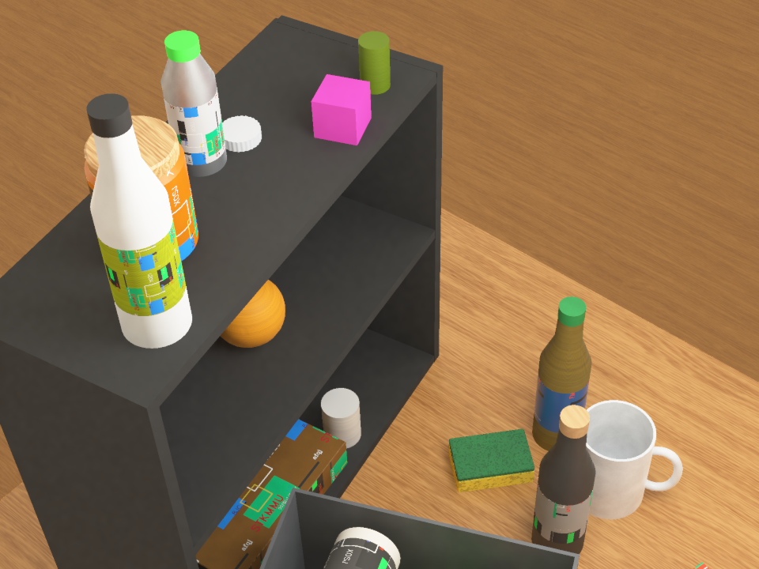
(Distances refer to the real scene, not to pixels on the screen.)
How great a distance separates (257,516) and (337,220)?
354 mm

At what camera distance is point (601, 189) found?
2981mm

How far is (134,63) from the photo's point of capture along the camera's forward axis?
11.073ft

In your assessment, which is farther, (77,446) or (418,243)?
(418,243)

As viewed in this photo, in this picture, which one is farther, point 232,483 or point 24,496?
point 24,496

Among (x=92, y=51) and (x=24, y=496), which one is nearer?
(x=24, y=496)

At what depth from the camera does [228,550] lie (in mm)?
1381

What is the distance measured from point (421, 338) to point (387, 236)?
20.7 cm

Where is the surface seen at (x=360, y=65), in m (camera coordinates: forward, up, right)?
(1.263, 0.221, -0.020)

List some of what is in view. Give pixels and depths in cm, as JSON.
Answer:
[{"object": "sponge", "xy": [491, 460], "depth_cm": 148.9}]

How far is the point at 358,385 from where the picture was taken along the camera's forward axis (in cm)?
159.5

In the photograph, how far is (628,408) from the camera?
1.44 metres

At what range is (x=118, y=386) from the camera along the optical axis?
3.344 feet

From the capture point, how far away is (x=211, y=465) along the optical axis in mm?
1238

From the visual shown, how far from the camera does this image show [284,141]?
48.41 inches

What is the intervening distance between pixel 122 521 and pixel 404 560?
31.5 centimetres

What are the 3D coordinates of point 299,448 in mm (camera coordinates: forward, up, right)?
(1474, -193, -94)

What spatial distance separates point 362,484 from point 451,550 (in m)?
0.24
